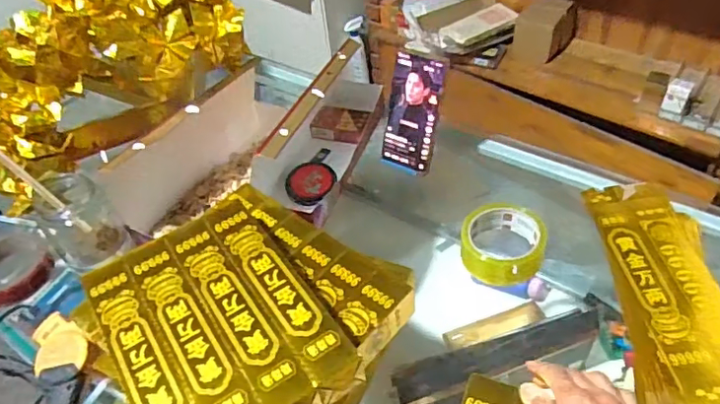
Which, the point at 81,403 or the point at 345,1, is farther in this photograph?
the point at 345,1

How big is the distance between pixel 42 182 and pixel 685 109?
1361 mm

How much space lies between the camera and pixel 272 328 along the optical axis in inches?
18.42

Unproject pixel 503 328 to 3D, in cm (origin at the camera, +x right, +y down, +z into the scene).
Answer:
(21.6, 19.1, 84.3)

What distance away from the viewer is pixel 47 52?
2.151ft

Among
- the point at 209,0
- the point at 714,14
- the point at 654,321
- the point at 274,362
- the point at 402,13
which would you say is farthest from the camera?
the point at 402,13

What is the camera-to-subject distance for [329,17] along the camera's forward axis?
5.862 feet

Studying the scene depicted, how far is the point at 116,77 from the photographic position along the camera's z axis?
866 mm

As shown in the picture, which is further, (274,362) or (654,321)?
(654,321)

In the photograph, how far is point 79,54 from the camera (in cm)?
65.7

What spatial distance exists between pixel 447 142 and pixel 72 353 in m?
1.104

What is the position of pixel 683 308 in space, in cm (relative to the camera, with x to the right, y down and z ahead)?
(30.2, 10.0, 52.5)

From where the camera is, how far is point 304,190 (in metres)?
0.727

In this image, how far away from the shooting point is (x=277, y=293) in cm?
49.0

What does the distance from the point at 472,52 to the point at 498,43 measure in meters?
0.081

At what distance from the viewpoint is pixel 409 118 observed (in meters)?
0.721

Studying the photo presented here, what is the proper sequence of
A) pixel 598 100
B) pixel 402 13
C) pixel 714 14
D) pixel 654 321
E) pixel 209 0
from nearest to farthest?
pixel 654 321 < pixel 209 0 < pixel 714 14 < pixel 598 100 < pixel 402 13

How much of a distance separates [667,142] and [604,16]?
433mm

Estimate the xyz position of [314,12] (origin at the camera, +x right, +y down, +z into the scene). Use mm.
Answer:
(-140, -580, 1714)

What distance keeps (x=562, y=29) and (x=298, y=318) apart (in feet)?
4.729

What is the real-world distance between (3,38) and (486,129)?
133.4cm

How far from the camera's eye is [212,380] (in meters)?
0.441
